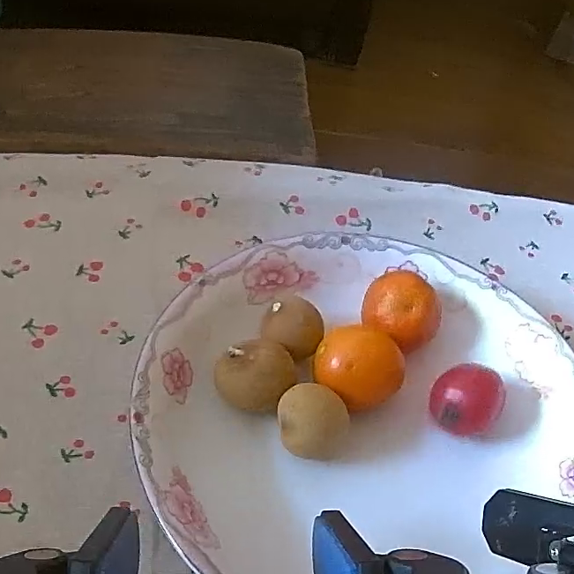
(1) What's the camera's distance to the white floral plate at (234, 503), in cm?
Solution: 22.8cm
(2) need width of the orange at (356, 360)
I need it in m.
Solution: 0.034m
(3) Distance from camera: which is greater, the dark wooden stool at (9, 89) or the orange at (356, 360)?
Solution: the dark wooden stool
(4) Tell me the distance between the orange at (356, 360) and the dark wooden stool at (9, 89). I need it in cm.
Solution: 30.1cm
